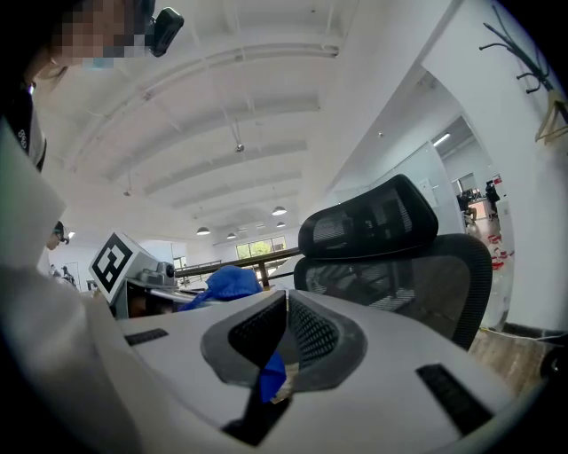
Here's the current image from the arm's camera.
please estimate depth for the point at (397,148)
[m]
Approximately 2.52 m.
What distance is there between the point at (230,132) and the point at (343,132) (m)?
Approximately 2.34 m.
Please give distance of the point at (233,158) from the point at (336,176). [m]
Approximately 2.78 m.
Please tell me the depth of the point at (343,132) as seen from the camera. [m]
Approximately 1.82 m.
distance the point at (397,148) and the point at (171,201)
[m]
Approximately 7.33 m.
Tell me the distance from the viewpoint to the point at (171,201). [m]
Approximately 4.10 m.
